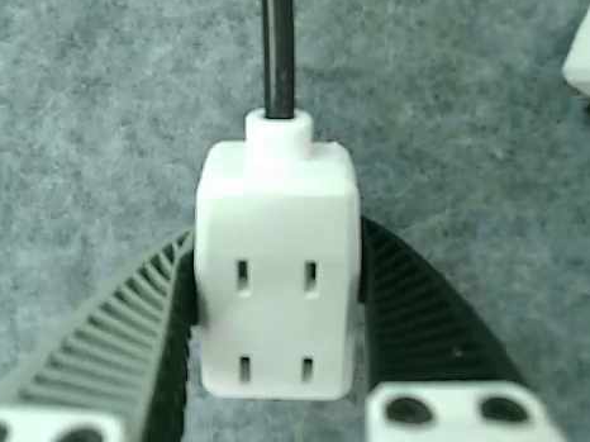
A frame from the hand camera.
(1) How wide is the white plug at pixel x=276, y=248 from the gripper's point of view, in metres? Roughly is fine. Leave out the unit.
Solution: 0.03
